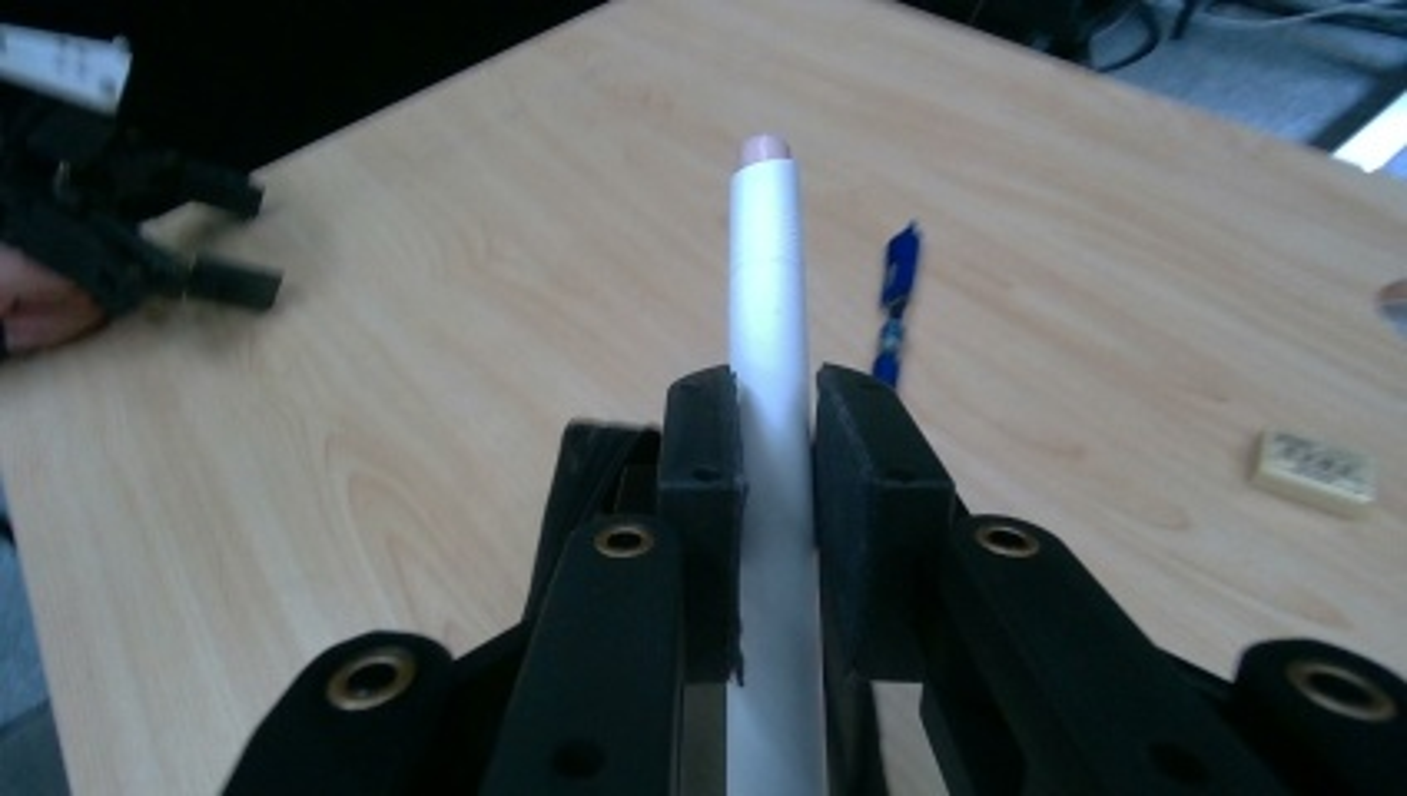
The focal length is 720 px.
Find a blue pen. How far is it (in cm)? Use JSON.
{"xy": [900, 257], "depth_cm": 34.7}
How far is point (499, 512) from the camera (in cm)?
29.3
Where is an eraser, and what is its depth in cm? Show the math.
Pixel: (1312, 472)
Endpoints: (1305, 503), (1324, 446)
Apparent size = sqrt((1324 - 1305)**2 + (503 - 446)**2) = 60 px
Actual size ~ 2.2 cm
Distance = focal length * actual size / apparent size = 720 * 2.2 / 60 = 26.4 cm
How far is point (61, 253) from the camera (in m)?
0.327
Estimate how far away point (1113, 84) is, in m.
0.432
